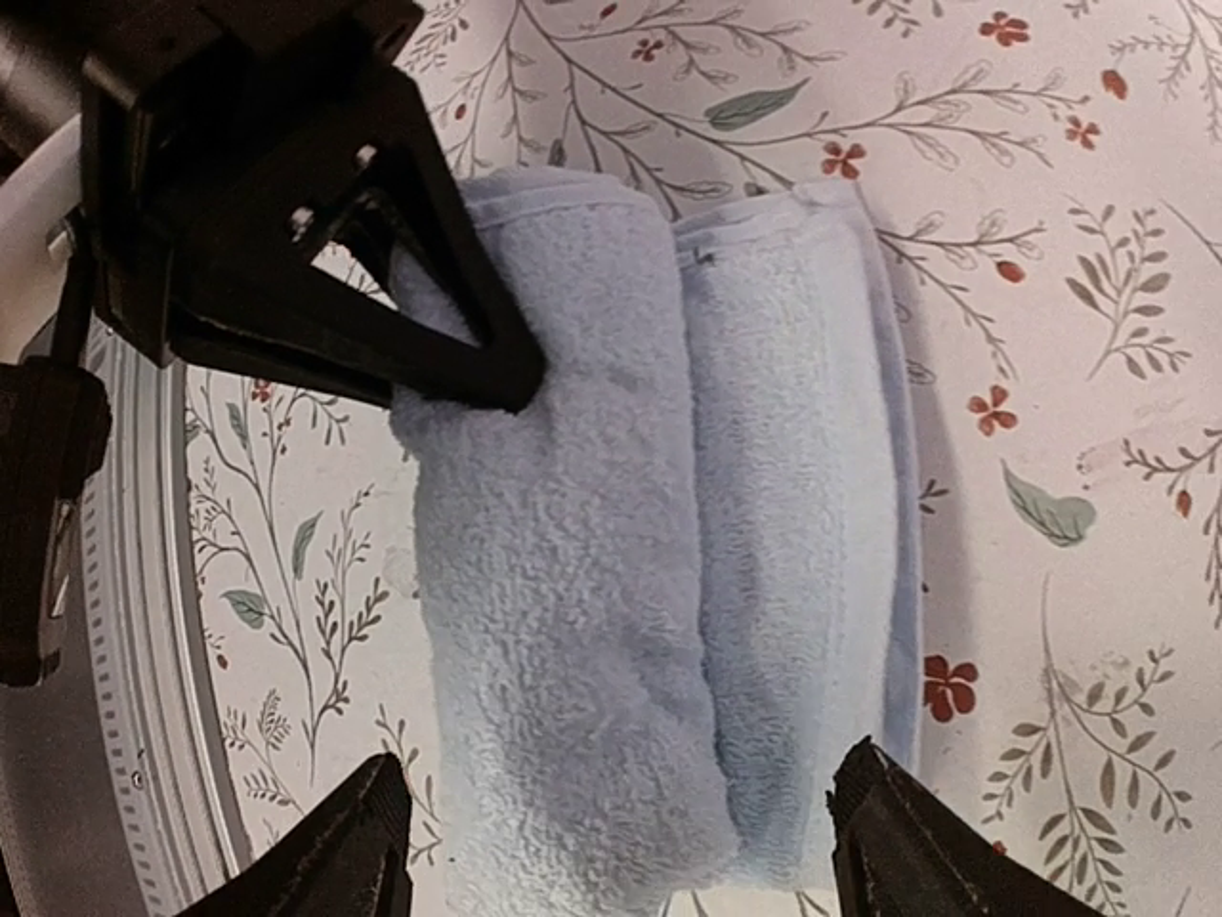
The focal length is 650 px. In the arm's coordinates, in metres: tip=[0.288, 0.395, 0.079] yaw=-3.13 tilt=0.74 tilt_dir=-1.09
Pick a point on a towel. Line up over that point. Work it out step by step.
Towel: pixel (558, 526)
Going straight down, the gripper lands at: (677, 746)
Offset right in the picture ≈ -0.020 m
Offset up in the picture ≈ 0.044 m
Picture right, in the arm's axes = (cos(yaw), sin(yaw)) = (cos(-3.13), sin(-3.13)) = (-1.000, -0.012)
Picture up, in the arm's axes = (-sin(yaw), cos(yaw)) = (0.012, -1.000)
Move = offset right × picture right + offset up × picture up = -0.020 × (-1.000, -0.012) + 0.044 × (0.012, -1.000) = (0.021, -0.044) m
Target = tip + move = (0.288, 0.395) + (0.021, -0.044) = (0.309, 0.351) m
Length of the move = √(0.021² + (-0.044)²) = 0.049 m
Lined up before moving (within 0.02 m)? 0.049 ≥ 0.02, so no
